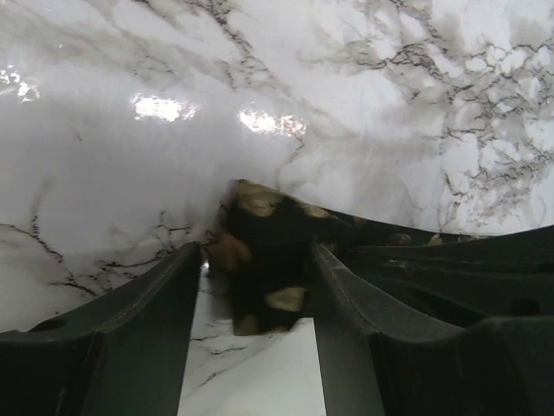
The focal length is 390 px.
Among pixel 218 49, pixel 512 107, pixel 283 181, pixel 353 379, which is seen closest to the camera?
pixel 353 379

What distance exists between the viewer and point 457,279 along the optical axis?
0.474ft

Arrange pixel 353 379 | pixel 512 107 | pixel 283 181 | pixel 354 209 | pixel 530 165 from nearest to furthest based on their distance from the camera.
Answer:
pixel 353 379, pixel 283 181, pixel 354 209, pixel 512 107, pixel 530 165

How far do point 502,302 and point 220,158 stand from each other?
0.113 m

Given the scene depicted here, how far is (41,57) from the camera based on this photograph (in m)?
0.113

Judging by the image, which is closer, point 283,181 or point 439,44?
point 283,181

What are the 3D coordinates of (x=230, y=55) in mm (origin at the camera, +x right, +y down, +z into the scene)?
(-18, -59, 148)

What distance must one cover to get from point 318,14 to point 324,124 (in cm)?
4.8

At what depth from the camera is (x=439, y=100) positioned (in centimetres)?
23.0

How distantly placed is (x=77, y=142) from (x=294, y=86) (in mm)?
91

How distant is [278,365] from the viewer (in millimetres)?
190

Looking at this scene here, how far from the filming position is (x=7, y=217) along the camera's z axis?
115 mm

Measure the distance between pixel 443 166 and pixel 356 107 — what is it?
0.086 meters

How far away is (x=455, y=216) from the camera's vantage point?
26.0cm

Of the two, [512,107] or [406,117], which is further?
[512,107]

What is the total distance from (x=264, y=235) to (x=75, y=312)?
0.084 metres

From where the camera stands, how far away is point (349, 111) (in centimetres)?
18.9

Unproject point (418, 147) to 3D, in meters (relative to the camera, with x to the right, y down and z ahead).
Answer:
(0.081, -0.035, 0.225)

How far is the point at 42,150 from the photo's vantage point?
0.118m

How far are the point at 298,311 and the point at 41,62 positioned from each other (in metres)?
0.129

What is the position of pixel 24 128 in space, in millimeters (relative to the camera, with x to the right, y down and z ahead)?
(-76, -24, 114)

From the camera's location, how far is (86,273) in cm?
13.1

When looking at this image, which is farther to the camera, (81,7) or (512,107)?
(512,107)
